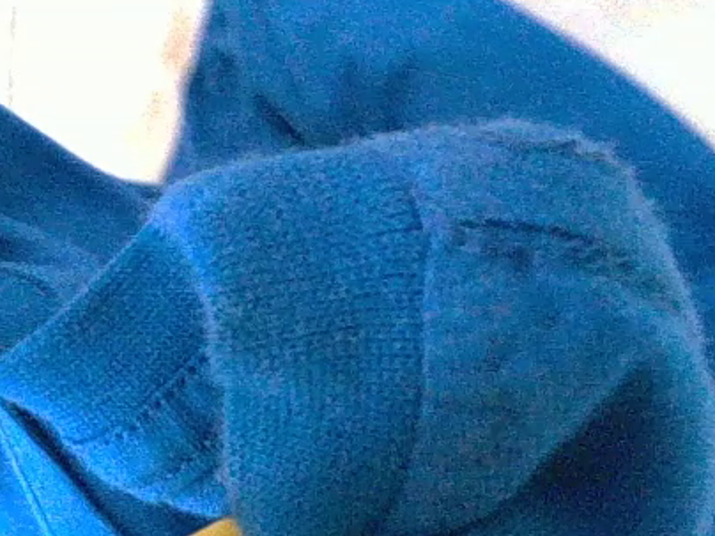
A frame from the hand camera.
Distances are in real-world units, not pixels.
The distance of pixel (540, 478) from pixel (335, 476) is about 2 cm.
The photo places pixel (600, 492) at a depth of 7 cm.
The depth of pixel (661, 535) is 6 cm.
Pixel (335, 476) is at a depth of 6 cm.
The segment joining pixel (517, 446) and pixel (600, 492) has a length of 1 cm.
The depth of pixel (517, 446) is 6 cm.
